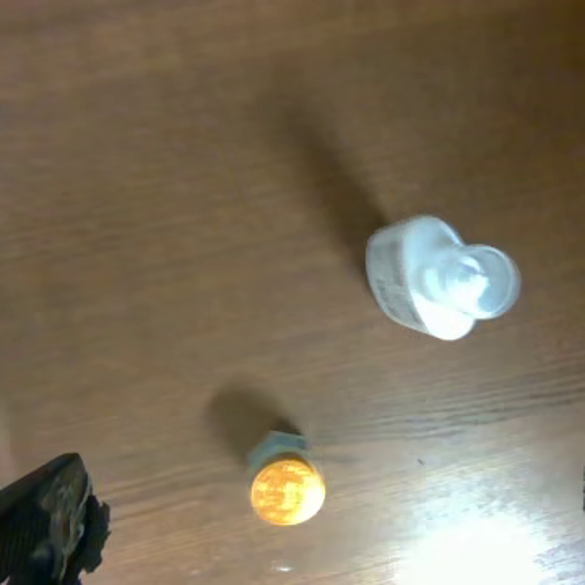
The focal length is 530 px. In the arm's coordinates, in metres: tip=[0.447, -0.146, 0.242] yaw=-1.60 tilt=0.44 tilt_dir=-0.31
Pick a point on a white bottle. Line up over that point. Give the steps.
White bottle: at (442, 281)
Going straight down, the gripper lands at: (268, 341)
Gap right in the picture: about 0.074 m
Gap up in the picture: about 0.038 m
Picture right, in the arm's axes = (cos(yaw), sin(yaw)) = (cos(-1.60), sin(-1.60)) = (-0.029, -1.000)
Picture up, in the arm's axes = (-sin(yaw), cos(yaw)) = (1.000, -0.029)
Move = gap right * picture right + gap up * picture up = 0.074 * (-0.029, -1.000) + 0.038 * (1.000, -0.029) = (0.036, -0.075) m
New position = tip + move = (0.447, -0.146) + (0.036, -0.075) = (0.483, -0.221) m
Length of the move = sqrt(0.036^2 + (-0.075)^2) = 0.083 m
Lined up to begin with (within 0.02 m)? 0.083 >= 0.02, so no
